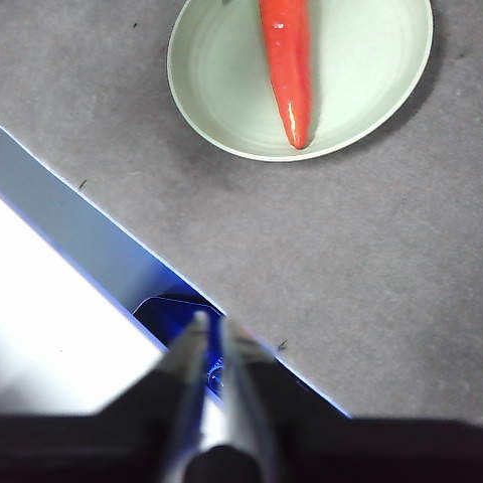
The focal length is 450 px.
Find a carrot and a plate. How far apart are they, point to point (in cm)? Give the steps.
Carrot: pixel (288, 65), depth ≈ 33.2 cm
Plate: pixel (368, 60), depth ≈ 34.4 cm
Gap across the image ≈ 6.3 cm
Depth gap = 34.4 − 33.2 = 1.2 cm
Total distance = √(gap across the image² + depth gap²) = √(6.3² + 1.2²) = 6.4 cm
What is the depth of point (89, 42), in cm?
42.9
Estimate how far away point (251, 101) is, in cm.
36.6
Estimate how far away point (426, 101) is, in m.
0.33
